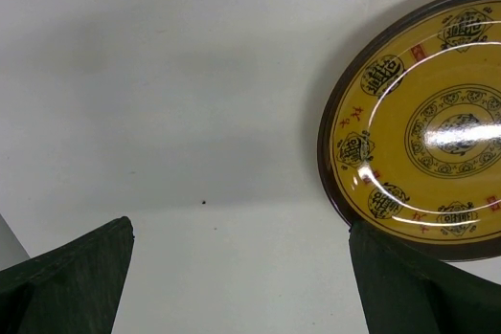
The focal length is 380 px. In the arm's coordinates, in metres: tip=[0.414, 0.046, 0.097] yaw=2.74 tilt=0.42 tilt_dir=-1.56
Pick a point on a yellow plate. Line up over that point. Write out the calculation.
Yellow plate: at (438, 144)
Going straight down, the gripper lands at: (271, 145)
Gap right in the image ≈ 0.092 m
Gap up in the image ≈ 0.008 m
Image right, in the arm's axes = (cos(yaw), sin(yaw)) = (cos(2.74), sin(2.74)) = (-0.920, 0.391)
Image up, in the arm's axes = (-sin(yaw), cos(yaw)) = (-0.391, -0.920)
Move = gap right × image right + gap up × image up = 0.092 × (-0.920, 0.391) + 0.008 × (-0.391, -0.920) = (-0.088, 0.029) m
Goal = tip + move = (0.414, 0.046) + (-0.088, 0.029) = (0.326, 0.075) m
Distance to move = √((-0.088)² + 0.029²) = 0.093 m
Lined up before the move (within 0.02 m)? 0.093 ≥ 0.02, so no
